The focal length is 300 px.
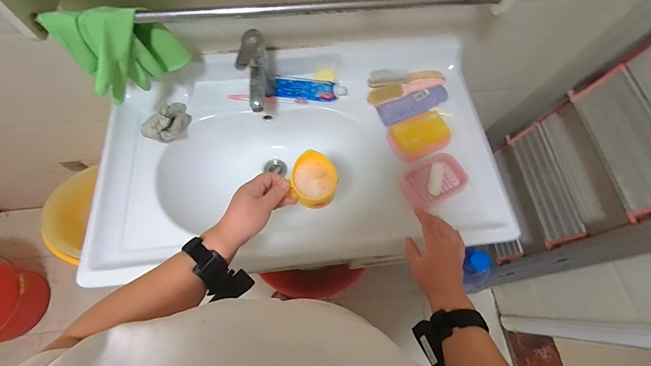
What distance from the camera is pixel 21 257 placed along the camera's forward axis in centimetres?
133.2

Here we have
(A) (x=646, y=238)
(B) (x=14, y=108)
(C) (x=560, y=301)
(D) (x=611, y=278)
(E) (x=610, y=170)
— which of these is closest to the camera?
(A) (x=646, y=238)

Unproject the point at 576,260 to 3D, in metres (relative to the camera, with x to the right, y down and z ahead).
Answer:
(0.619, 0.192, 0.737)

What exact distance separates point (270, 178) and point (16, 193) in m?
1.57

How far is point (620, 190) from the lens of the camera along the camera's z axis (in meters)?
0.61

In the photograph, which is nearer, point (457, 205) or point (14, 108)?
point (457, 205)

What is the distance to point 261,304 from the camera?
0.985ft

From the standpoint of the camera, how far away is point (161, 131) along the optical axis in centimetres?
62.5

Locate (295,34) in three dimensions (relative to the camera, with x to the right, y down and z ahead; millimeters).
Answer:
(-65, -322, 647)

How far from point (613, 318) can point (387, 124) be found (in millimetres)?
756

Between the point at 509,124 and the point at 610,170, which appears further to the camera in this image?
the point at 509,124

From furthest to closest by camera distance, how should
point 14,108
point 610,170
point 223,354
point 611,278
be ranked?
1. point 14,108
2. point 611,278
3. point 610,170
4. point 223,354

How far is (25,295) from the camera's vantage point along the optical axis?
111.5cm

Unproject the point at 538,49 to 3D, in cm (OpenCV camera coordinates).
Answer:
(58.2, -36.4, 81.6)

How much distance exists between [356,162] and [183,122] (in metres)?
0.41

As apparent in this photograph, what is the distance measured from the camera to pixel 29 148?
122.1cm

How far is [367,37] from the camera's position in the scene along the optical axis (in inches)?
26.24

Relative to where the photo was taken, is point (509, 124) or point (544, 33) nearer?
point (544, 33)

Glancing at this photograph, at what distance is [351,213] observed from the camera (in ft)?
2.01

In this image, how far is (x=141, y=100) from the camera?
0.67 m

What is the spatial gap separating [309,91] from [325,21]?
0.15m

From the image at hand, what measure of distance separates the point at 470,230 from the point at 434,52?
1.331 ft

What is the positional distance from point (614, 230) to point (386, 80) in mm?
582
